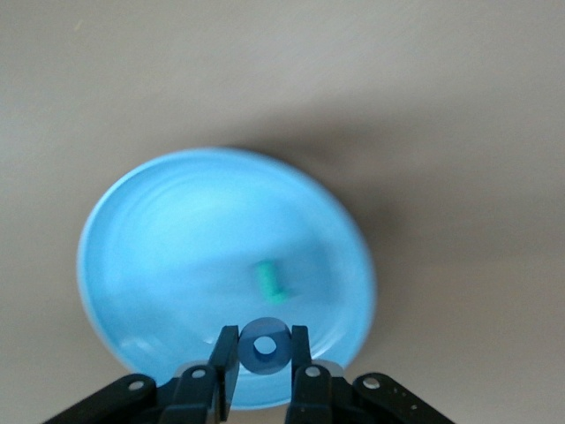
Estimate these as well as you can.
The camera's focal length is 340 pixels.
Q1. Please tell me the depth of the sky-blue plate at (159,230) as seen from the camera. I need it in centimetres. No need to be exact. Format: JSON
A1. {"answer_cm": 24}

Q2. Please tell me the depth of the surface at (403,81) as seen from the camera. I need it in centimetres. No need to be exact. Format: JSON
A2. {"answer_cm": 20}

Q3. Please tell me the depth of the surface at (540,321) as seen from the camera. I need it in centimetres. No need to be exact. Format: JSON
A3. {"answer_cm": 24}

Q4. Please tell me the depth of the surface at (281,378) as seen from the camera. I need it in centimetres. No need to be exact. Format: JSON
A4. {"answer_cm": 26}

